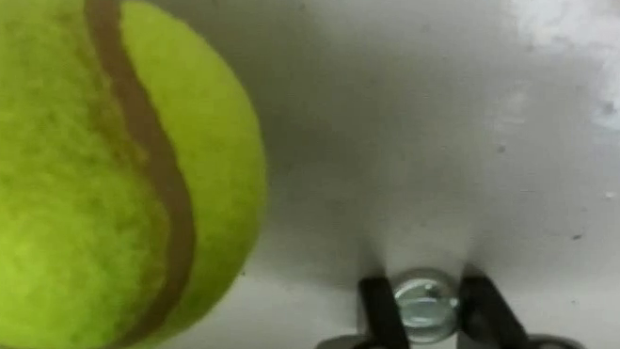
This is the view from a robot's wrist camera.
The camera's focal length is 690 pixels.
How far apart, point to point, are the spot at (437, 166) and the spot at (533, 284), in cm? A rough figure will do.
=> 4cm
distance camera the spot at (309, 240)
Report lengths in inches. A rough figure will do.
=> 7in
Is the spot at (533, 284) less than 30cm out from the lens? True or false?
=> true
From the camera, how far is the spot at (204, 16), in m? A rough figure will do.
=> 0.14m
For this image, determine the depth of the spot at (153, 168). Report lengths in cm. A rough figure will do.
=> 10cm
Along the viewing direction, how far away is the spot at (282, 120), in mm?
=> 150mm
